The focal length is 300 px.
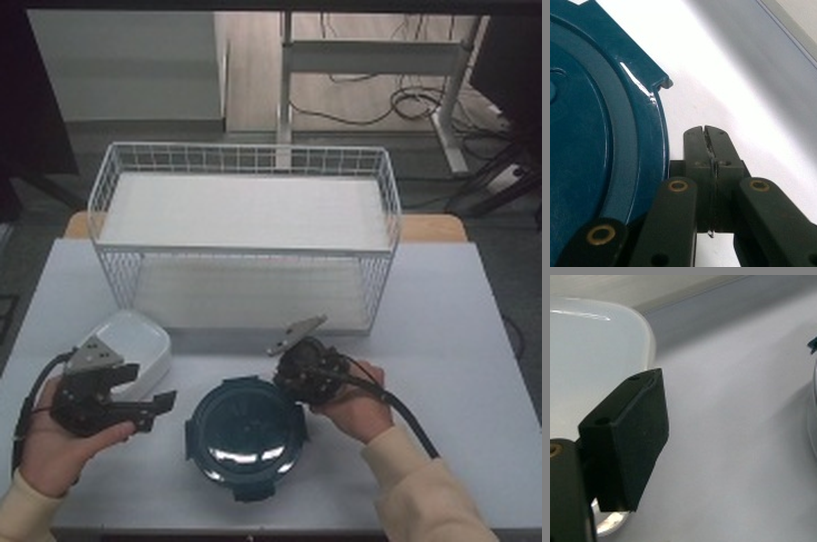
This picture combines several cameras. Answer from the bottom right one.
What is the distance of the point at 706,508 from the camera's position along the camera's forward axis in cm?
18.8

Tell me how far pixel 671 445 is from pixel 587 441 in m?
0.131

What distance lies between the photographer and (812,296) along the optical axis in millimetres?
278

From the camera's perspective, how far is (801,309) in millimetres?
269

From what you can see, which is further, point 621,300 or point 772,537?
point 621,300

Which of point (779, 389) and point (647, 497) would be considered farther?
point (779, 389)

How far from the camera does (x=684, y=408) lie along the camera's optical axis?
0.220 m

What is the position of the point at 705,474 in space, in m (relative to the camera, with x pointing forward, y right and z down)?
(0.198, 0.015, 0.043)

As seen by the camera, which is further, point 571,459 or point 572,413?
point 572,413

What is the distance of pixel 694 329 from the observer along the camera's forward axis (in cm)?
25.5

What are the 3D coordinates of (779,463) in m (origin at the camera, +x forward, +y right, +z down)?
(0.200, 0.067, 0.038)

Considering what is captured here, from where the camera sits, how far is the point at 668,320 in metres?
0.258

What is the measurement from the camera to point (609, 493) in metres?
0.082

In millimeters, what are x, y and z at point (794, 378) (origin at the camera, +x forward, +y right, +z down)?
(232, 91, -25)

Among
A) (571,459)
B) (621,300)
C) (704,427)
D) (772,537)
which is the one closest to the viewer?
(571,459)

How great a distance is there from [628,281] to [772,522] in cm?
21.8

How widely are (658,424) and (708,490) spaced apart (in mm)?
104

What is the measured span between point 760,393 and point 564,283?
0.584 ft

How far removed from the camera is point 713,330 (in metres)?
0.254

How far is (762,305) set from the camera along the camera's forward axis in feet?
0.884

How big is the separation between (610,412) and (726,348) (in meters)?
0.180

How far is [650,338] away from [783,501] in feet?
0.431

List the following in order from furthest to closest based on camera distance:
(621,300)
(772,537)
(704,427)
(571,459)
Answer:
(621,300) → (704,427) → (772,537) → (571,459)
